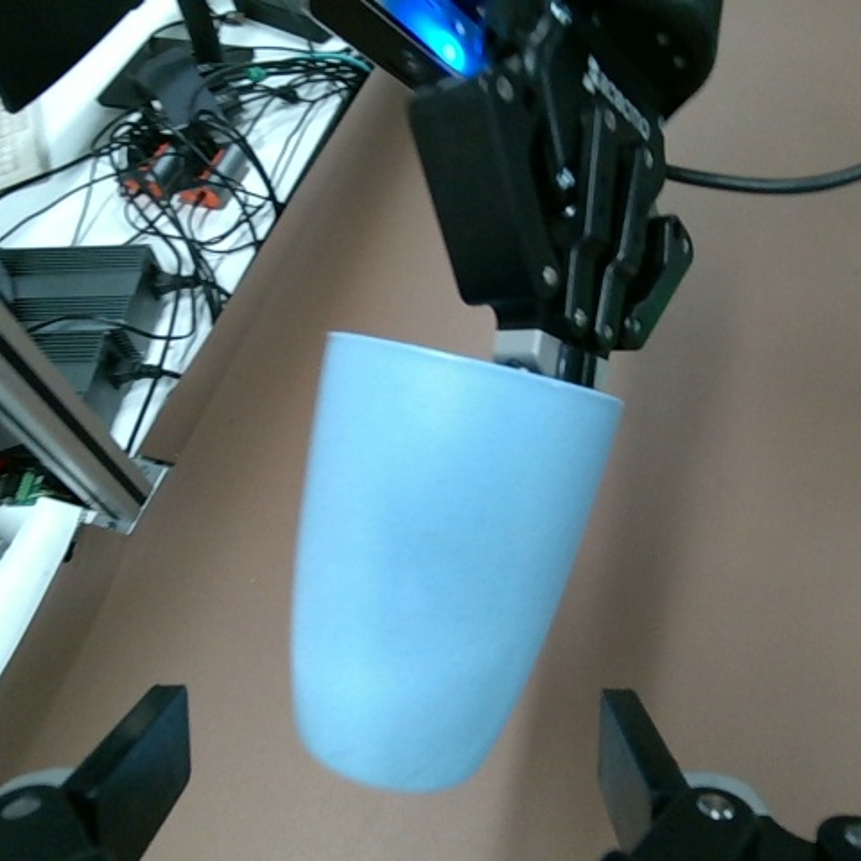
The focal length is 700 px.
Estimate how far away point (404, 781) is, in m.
0.219
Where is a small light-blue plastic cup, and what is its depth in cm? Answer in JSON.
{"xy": [458, 467], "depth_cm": 19.3}
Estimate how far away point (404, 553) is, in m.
0.201
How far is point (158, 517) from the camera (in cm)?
59.4
